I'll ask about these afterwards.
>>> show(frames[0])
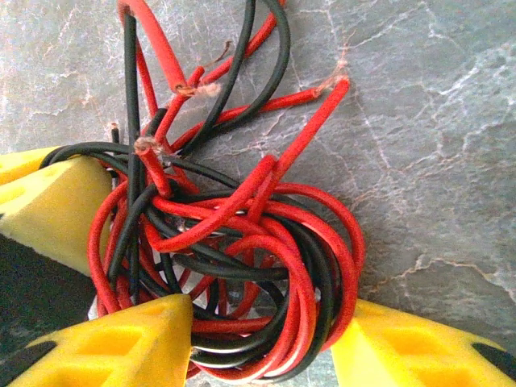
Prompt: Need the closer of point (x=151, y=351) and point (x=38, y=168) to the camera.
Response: point (x=151, y=351)

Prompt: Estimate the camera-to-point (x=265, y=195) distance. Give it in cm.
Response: 7.8 centimeters

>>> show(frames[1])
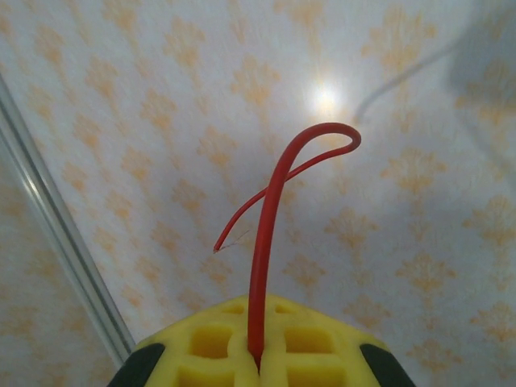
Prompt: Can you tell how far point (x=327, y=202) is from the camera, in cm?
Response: 36.3 centimeters

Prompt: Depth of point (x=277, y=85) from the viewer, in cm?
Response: 33.2 centimeters

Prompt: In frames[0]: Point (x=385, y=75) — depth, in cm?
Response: 8.1 centimeters

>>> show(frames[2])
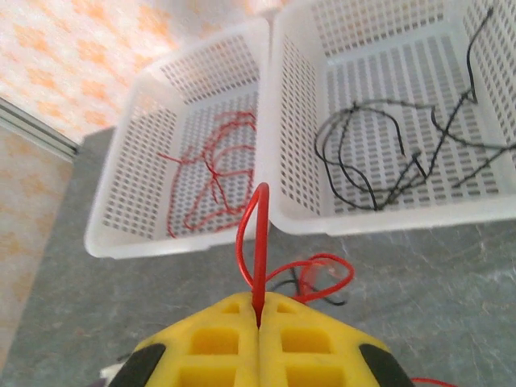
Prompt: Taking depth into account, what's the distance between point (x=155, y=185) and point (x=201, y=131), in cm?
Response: 12.6 centimeters

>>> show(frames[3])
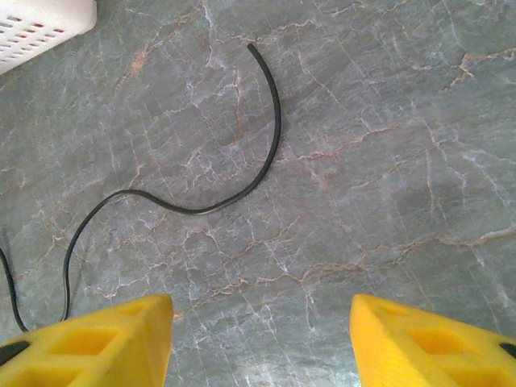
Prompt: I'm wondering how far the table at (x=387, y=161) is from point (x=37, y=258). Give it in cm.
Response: 27.6 centimeters

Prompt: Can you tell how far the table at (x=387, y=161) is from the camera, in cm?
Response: 13.9 centimeters

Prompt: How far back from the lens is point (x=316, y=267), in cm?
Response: 15.1 centimeters

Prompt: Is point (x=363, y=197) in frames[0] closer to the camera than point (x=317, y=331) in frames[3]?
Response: yes

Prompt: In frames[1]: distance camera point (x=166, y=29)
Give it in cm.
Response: 35.5 centimeters

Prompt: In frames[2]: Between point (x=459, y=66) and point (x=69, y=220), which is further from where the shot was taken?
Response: point (x=69, y=220)

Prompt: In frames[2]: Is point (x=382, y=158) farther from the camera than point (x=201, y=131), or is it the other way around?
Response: point (x=201, y=131)

